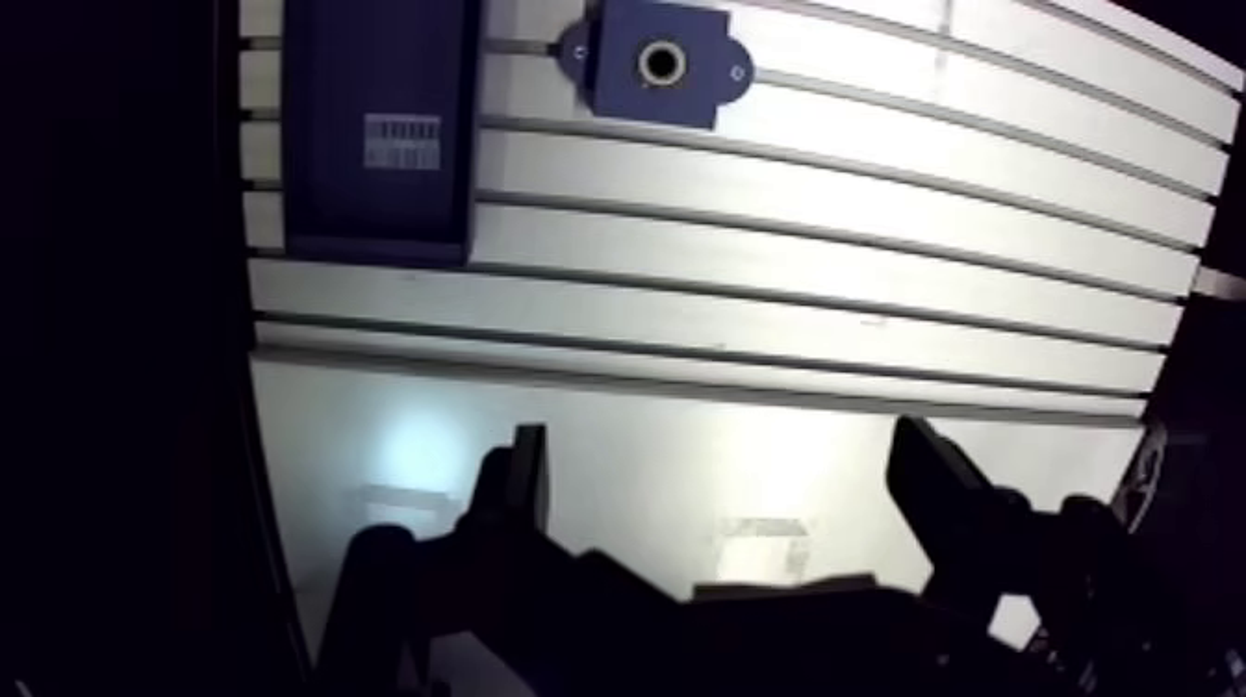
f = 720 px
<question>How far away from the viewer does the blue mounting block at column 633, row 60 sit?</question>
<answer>I'd say 15.5 inches.</answer>
